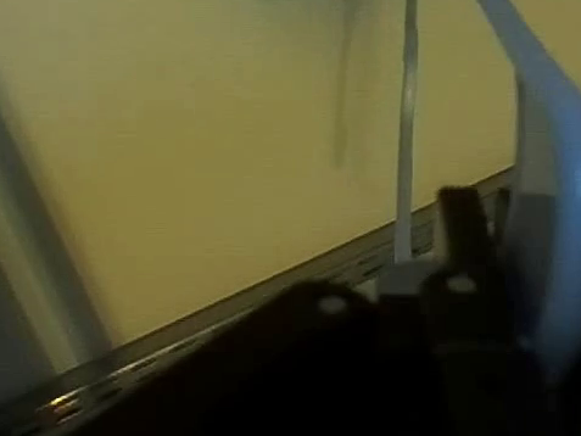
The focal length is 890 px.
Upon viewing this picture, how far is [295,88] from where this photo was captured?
2.251 ft

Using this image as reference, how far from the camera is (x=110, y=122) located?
0.664 metres

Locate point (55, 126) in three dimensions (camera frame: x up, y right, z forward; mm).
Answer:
(68, -172, 655)

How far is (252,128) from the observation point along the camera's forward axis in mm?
689

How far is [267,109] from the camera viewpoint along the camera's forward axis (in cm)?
68.6

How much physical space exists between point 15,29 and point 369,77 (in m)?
0.266

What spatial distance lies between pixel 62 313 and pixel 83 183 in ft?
0.344

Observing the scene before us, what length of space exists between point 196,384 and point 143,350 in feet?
2.056

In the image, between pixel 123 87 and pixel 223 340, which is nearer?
pixel 223 340

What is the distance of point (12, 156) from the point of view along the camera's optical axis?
2.150ft

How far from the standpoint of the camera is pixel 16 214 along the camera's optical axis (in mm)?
669

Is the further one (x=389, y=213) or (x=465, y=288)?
(x=389, y=213)

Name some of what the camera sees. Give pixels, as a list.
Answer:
- hanger (507, 20)

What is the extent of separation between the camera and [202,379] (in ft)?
0.345

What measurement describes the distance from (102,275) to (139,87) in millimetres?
150

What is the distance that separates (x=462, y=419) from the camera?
0.302 feet

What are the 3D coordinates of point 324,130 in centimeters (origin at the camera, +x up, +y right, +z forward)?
(6.9, 2.7, 70.2)
